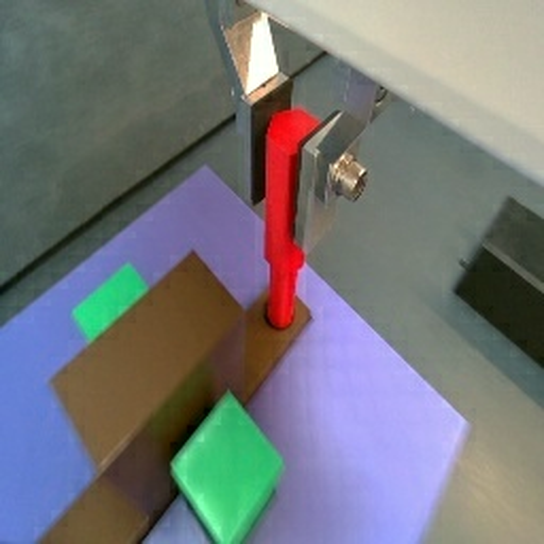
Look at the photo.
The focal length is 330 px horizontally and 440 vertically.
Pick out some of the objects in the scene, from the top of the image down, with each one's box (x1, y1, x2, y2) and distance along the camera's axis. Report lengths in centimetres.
1. purple board: [0, 168, 468, 544], 17.9 cm
2. black block: [455, 198, 544, 366], 26.0 cm
3. brown block: [42, 253, 310, 544], 10.6 cm
4. green block: [72, 264, 149, 342], 14.4 cm
5. green block: [172, 393, 283, 544], 11.6 cm

